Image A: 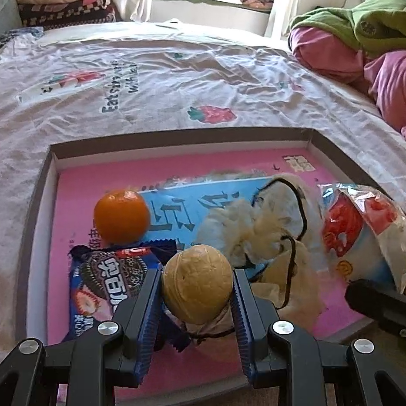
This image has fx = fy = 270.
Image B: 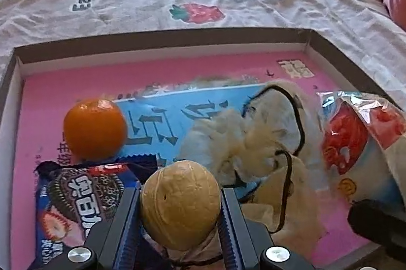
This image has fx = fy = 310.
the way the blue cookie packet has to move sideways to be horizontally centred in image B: right.
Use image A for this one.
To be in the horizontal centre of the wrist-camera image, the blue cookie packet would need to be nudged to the right.
